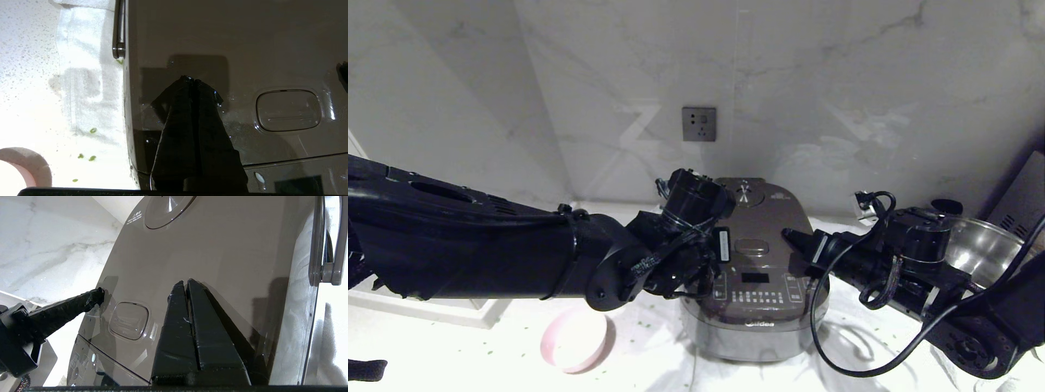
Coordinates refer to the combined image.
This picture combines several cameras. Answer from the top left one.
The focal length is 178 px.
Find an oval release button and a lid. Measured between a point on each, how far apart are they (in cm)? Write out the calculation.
Oval release button: pixel (289, 110), depth ≈ 19.0 cm
Lid: pixel (244, 48), depth ≈ 19.7 cm
Gap across the image ≈ 8.2 cm
Depth gap = 19.7 − 19.0 = 0.7 cm
Straight-line distance = √(gap across the image² + depth gap²) = √(8.2² + 0.7²) = 8.2 cm
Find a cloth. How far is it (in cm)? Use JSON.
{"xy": [81, 82], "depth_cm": 30.7}
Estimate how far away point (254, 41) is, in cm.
19.9
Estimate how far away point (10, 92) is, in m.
0.284
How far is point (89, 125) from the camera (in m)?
0.297
